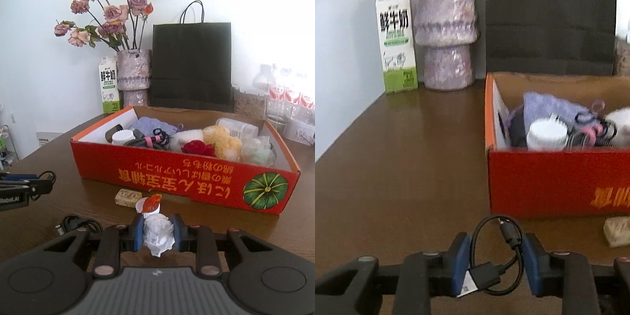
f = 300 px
Q1. Can you tell how far the spot at (387,45) is from the camera in mm? Just the number.
A1. 570

Q2. What distance is the red cardboard box at pixel (619,179) from the camera at in mm? Just the number.
A2. 221

Q3. which one is more distant the spot at (537,154) or the black paper bag at pixel (549,4)
A3. black paper bag at pixel (549,4)

